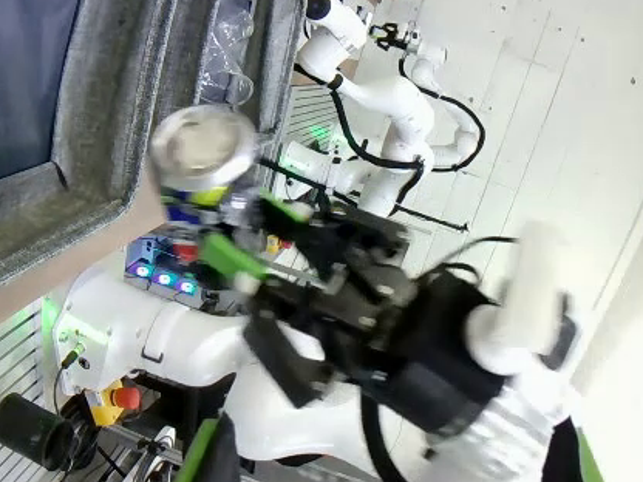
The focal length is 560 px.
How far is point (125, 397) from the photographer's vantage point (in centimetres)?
91.7

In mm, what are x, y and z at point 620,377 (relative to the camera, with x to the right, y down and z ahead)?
(1785, 796, 2959)

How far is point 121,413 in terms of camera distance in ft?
3.05

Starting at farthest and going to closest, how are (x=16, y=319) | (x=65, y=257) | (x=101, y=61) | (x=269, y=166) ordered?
(x=269, y=166), (x=16, y=319), (x=65, y=257), (x=101, y=61)

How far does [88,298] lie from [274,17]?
1.584 ft

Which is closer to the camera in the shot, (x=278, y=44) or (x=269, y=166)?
(x=278, y=44)

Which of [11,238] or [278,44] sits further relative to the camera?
[278,44]

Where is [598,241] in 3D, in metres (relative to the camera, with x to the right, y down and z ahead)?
(1.822, -0.022, 3.399)

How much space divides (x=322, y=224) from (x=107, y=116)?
0.24 m

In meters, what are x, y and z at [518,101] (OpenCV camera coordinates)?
(1.211, -0.893, 3.295)

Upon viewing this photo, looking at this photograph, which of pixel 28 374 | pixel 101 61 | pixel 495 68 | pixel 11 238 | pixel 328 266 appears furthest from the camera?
pixel 495 68

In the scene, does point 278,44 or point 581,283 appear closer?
point 278,44

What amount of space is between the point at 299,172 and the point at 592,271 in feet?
8.13

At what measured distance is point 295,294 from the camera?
12.14 inches

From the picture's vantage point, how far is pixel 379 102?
1417 millimetres

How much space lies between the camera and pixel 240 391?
71.7cm

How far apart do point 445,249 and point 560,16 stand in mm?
1718

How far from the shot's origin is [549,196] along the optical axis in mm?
3416

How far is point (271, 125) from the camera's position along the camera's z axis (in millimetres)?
810

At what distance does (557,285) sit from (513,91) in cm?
335.7

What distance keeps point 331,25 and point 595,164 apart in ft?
8.65

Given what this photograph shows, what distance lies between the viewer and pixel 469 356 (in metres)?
0.29

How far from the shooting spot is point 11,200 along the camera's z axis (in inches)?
15.97
